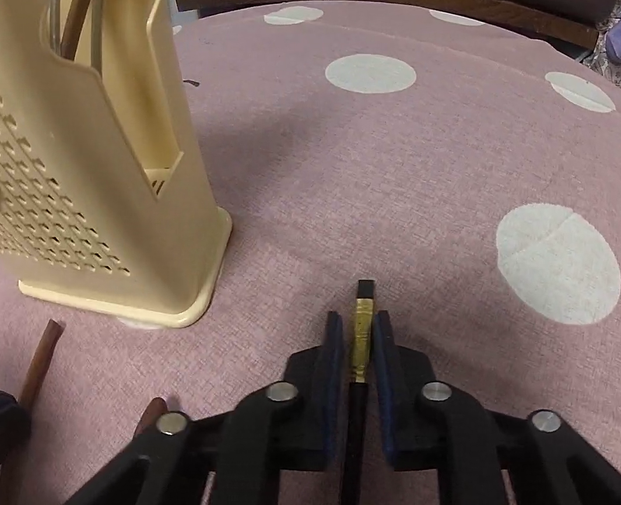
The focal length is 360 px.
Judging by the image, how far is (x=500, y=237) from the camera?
146 millimetres

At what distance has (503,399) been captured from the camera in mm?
105

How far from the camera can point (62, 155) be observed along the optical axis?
6.8cm

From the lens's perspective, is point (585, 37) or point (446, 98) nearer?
point (446, 98)

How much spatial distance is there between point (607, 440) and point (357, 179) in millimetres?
166

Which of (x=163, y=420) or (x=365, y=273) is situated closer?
(x=163, y=420)

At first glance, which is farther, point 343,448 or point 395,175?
point 395,175

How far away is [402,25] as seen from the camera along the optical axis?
305mm

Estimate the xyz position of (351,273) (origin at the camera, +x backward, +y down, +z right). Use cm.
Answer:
(-14.5, 0.9, 1.7)

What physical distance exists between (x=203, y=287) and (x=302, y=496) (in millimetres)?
88

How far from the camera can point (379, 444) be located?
0.104 m

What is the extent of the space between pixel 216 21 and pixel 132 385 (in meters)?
0.427

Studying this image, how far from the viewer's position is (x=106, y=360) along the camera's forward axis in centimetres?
13.2

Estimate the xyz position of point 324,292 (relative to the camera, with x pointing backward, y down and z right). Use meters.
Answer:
(-0.141, 0.016, 0.005)

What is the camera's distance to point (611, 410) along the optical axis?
91 mm

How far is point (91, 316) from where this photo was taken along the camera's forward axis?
14.5cm

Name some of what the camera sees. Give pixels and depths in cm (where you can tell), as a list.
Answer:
- gold band (361, 328)
- round table (473, 146): 18.3 cm

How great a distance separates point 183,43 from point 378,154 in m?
0.298
